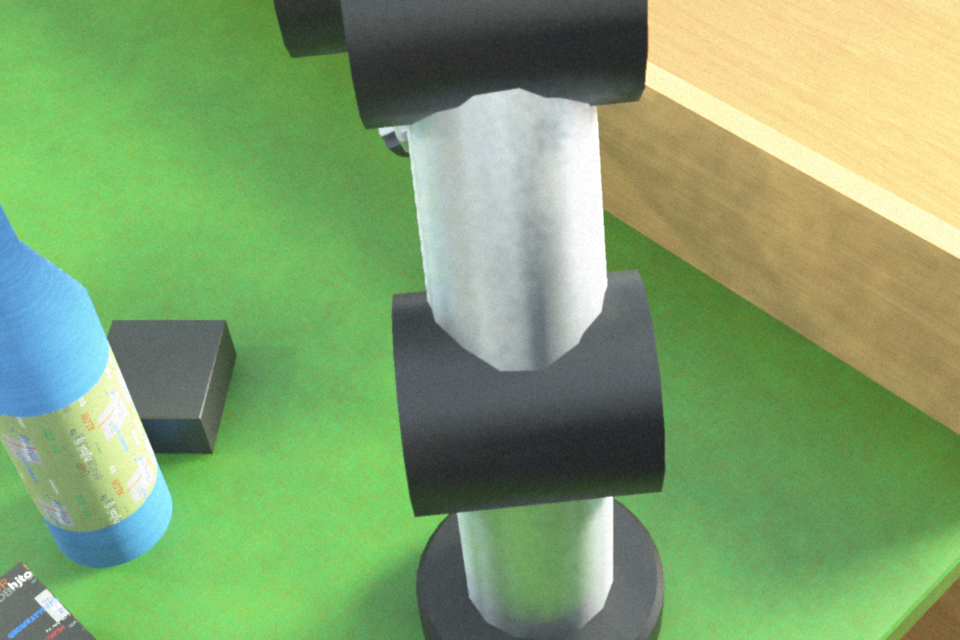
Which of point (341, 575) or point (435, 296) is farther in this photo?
point (341, 575)

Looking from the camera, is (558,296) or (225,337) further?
(225,337)

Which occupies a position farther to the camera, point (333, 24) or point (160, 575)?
point (160, 575)

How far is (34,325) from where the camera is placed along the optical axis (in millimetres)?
704

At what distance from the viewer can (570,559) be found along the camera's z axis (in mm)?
698

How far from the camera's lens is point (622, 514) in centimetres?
80.2

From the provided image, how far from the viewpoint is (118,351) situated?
917mm

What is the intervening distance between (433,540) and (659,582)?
0.134 meters

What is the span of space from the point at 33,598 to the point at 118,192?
1.378ft

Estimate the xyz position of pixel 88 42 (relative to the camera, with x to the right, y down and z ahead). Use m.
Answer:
(-0.358, -0.254, 1.236)

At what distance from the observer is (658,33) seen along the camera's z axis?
257.7cm

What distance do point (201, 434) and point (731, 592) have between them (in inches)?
13.86

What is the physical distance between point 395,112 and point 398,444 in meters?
0.378

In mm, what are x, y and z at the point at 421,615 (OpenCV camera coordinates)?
(-33, 168, 770)

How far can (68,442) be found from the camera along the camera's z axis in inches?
29.77

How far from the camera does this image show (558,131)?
56.5 centimetres

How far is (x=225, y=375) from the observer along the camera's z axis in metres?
0.929

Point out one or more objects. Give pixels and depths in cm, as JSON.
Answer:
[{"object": "box", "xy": [176, 379], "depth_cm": 89.6}]
